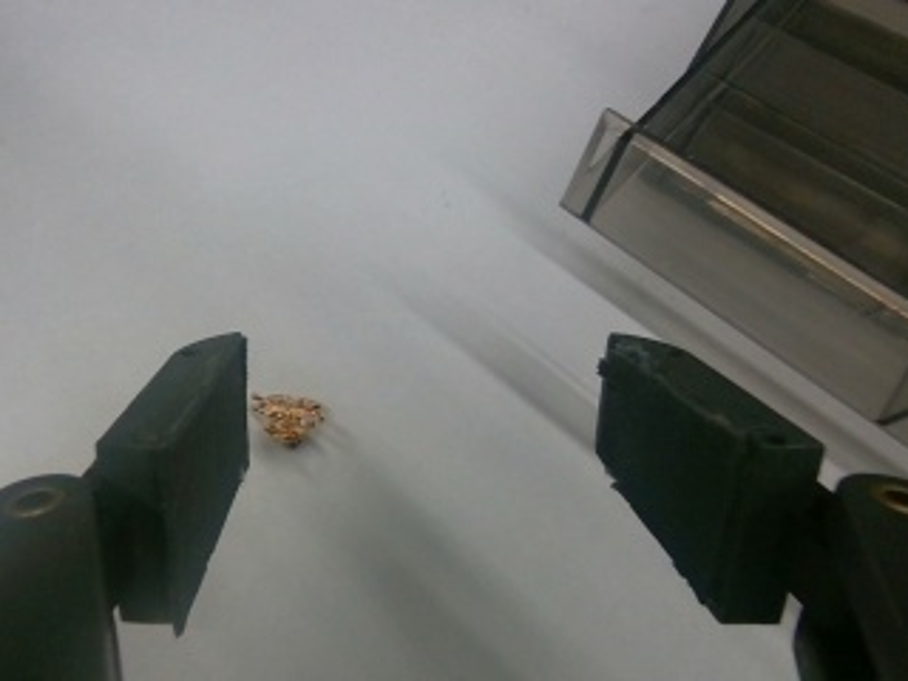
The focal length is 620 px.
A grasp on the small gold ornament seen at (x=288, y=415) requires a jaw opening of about 1.5 centimetres.
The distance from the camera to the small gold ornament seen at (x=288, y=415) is 15.0 centimetres.
